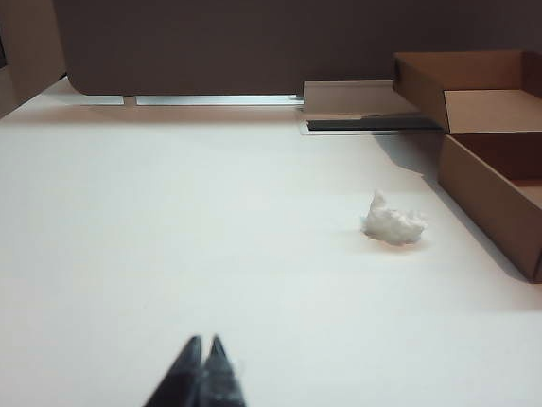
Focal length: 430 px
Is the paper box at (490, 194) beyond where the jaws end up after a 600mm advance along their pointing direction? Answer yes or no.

No.

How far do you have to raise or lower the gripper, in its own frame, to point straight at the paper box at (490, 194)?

5.1in down.

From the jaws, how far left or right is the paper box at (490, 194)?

9.3in right.

